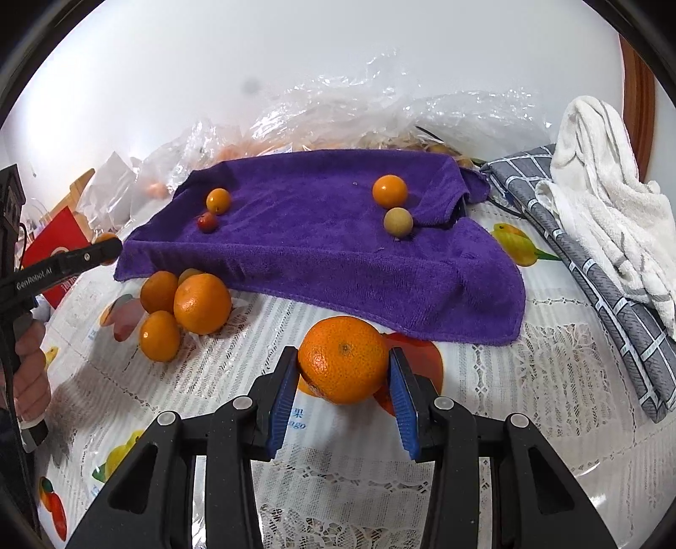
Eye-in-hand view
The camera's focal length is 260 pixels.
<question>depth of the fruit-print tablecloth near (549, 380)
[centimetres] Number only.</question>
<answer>11.0</answer>
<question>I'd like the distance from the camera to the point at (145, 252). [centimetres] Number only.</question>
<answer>20.5</answer>
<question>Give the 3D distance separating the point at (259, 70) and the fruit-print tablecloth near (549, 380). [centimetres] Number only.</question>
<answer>55.9</answer>
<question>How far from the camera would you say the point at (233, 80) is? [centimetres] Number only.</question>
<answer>34.1</answer>
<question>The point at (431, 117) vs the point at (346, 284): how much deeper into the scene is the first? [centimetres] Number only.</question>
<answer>8.4</answer>
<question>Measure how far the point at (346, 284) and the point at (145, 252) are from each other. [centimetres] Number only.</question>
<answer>20.9</answer>
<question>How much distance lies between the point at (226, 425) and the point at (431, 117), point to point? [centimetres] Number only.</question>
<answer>32.3</answer>
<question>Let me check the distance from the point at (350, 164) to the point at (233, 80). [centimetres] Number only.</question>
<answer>32.3</answer>
